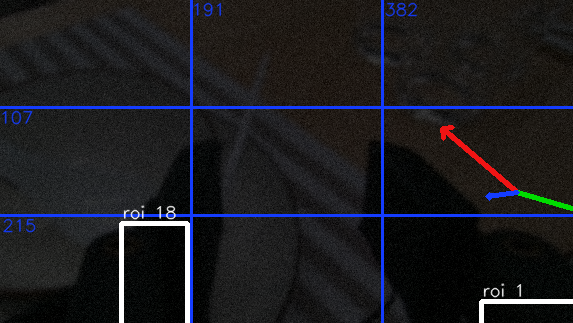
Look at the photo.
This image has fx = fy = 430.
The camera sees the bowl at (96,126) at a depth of 20.2 centimetres.
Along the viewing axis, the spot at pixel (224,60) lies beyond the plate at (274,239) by 13.5 centimetres.
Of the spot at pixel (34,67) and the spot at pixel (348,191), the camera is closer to the spot at pixel (348,191).
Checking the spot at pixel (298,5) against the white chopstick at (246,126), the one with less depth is the white chopstick at (246,126).
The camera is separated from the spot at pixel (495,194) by 26.7 centimetres.
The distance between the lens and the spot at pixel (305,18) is 39.8 centimetres.
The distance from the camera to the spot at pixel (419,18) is 27.1 centimetres.
